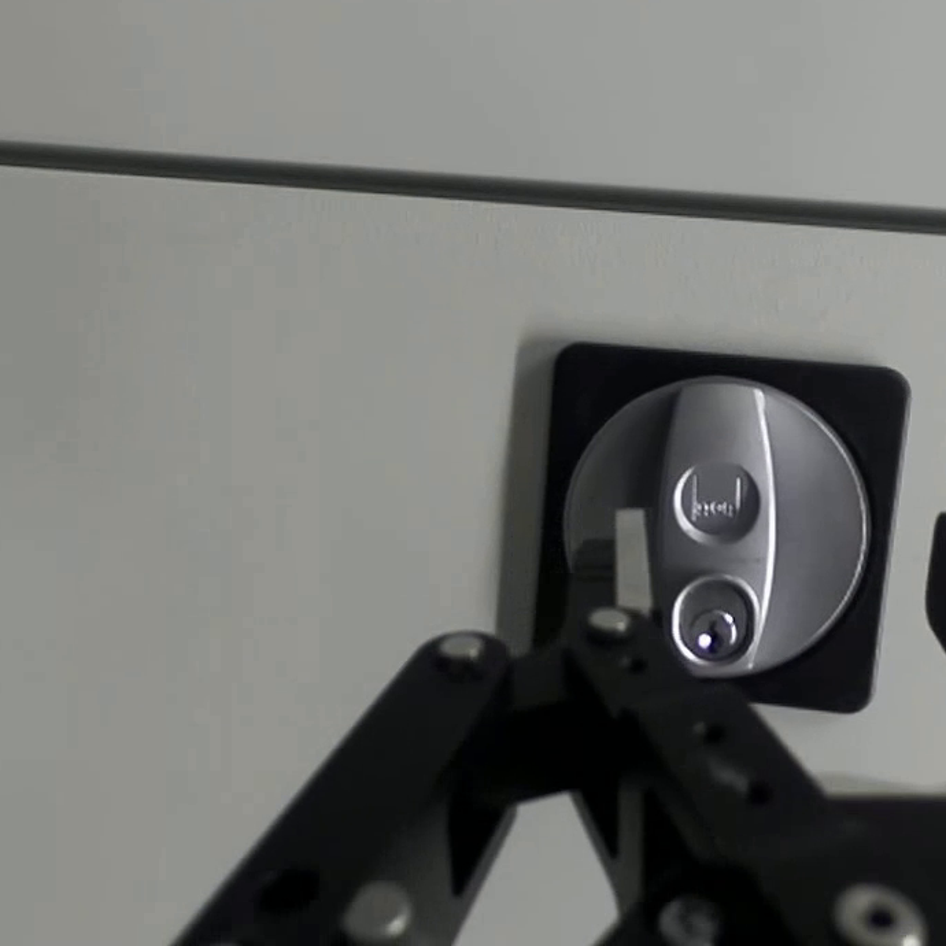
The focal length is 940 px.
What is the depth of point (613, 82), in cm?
23.3
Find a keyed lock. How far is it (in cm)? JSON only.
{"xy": [719, 507], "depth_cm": 22.1}
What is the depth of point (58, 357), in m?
0.25
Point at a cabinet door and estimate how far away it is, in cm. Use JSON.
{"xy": [161, 480], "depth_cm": 24.6}
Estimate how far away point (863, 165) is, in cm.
23.0
